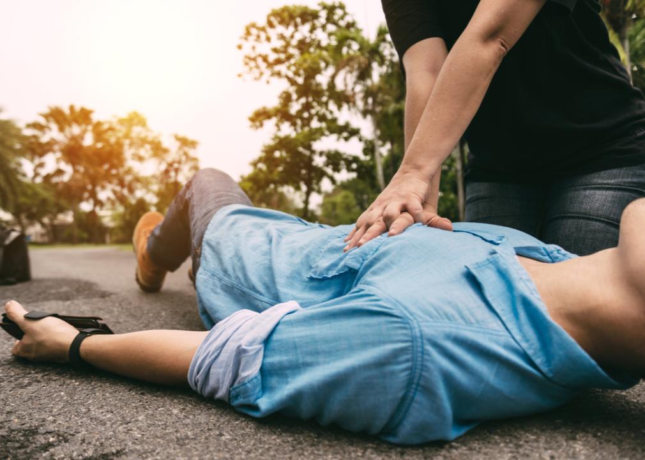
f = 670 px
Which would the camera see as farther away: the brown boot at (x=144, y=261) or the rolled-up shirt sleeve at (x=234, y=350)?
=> The brown boot sits farther back.
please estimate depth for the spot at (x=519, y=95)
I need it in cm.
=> Around 122.8cm.
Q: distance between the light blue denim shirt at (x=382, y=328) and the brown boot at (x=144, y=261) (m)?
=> They're about 1.227m apart.
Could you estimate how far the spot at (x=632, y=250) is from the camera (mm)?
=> The camera is 743mm from the spot at (x=632, y=250).
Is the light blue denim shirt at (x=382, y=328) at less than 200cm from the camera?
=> yes
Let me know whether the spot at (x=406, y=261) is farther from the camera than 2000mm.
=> no
